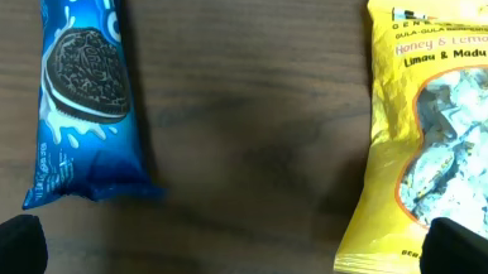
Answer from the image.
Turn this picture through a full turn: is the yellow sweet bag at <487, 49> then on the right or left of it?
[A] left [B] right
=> B
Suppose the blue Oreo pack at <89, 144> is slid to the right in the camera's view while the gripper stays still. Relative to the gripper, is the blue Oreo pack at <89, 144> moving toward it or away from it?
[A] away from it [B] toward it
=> B
